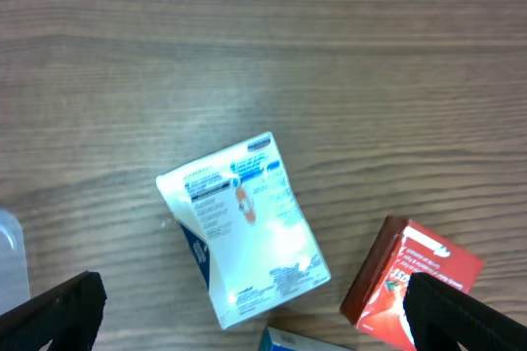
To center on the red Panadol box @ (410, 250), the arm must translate right.
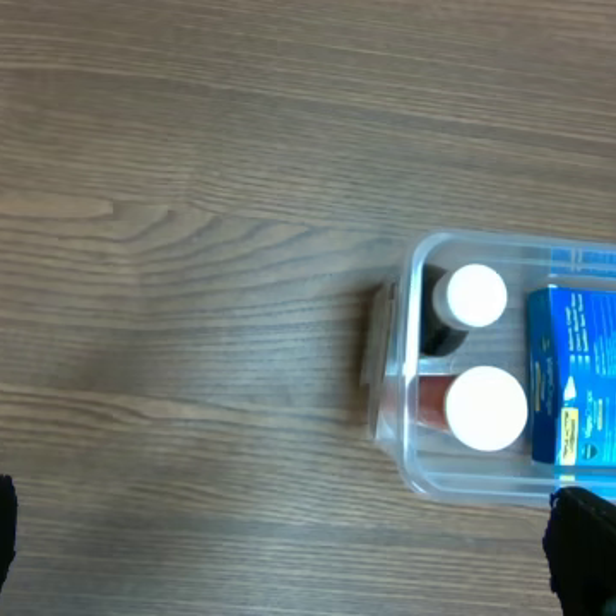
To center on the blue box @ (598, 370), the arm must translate right.
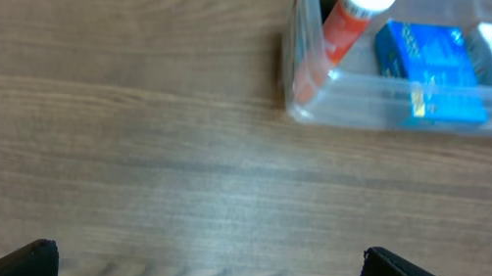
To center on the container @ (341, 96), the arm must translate right.
